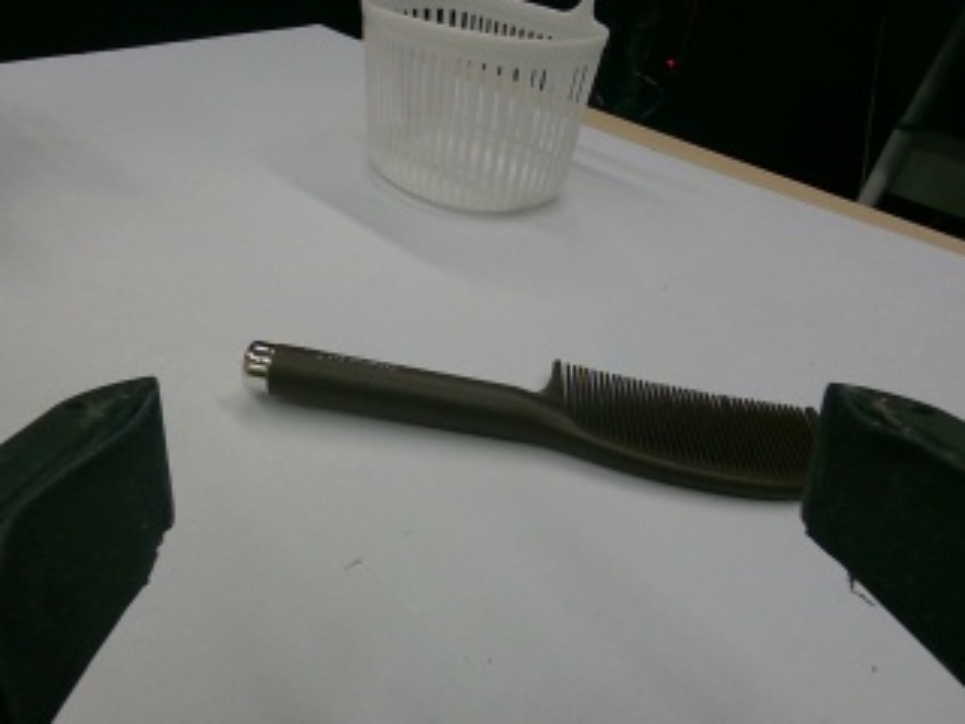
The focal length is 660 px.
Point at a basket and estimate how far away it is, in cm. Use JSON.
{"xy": [477, 64], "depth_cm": 31.2}
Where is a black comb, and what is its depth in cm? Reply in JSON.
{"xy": [716, 444], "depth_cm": 23.0}
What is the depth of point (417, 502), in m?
0.211
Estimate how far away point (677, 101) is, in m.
1.879
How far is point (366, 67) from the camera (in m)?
0.368
